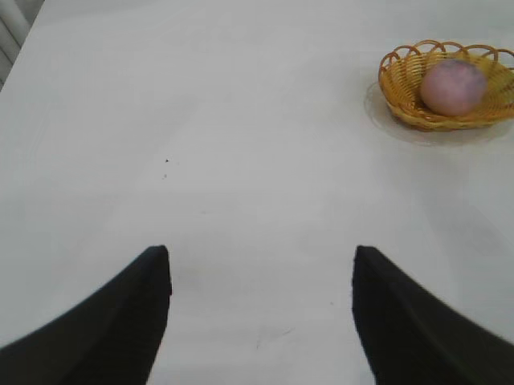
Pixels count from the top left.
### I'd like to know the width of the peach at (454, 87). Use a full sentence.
The peach at (454, 87) has a width of 55 mm.

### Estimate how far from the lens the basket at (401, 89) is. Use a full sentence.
The camera sees the basket at (401, 89) at a depth of 426 mm.

